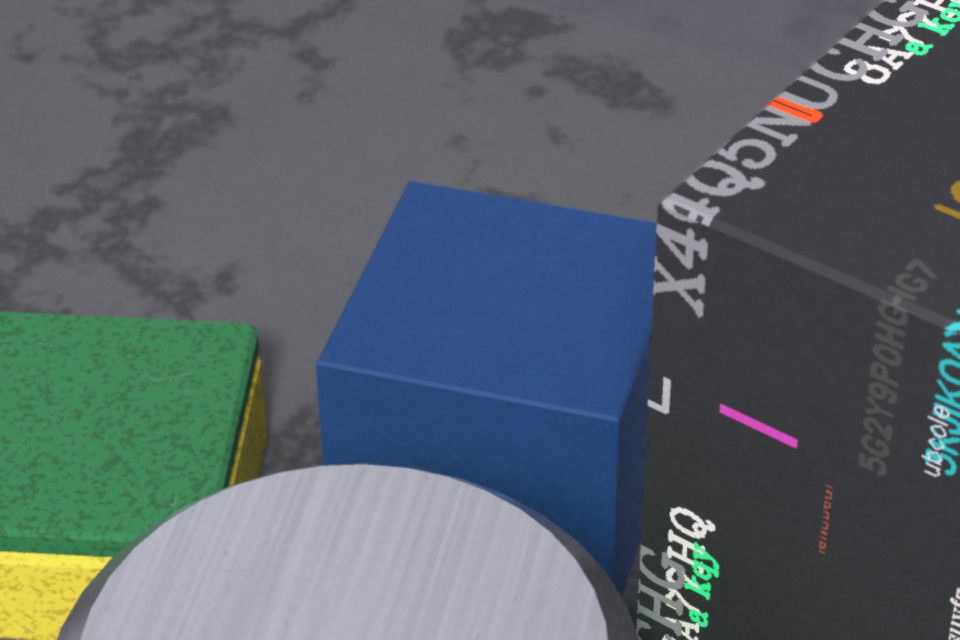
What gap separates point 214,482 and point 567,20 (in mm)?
197

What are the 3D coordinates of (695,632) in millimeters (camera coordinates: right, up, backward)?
(27, -40, -308)

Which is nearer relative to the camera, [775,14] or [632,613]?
[632,613]

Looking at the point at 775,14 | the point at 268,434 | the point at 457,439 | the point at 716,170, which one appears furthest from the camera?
the point at 775,14

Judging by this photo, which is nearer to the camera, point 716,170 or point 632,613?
point 716,170

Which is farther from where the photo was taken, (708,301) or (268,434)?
(268,434)

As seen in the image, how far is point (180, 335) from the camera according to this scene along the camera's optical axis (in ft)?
1.462

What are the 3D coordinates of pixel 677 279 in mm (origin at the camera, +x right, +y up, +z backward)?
(22, 5, -274)

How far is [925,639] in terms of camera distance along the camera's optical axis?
0.281 m

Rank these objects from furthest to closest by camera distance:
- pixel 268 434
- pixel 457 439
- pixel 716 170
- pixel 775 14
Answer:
pixel 775 14, pixel 268 434, pixel 457 439, pixel 716 170

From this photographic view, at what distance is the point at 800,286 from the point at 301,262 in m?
0.255

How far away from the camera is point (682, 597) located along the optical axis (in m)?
0.305

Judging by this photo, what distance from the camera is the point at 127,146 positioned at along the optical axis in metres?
0.538

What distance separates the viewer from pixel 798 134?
277 mm

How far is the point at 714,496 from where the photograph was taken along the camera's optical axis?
0.291 m

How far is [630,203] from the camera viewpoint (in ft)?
1.709

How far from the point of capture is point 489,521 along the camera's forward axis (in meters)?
0.279

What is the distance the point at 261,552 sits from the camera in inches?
10.86

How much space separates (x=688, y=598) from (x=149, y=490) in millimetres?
138

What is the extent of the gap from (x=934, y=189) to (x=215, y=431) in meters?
0.187

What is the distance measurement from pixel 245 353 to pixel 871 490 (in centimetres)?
19.0

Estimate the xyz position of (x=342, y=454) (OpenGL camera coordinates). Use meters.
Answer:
(-0.024, -0.023, -0.418)
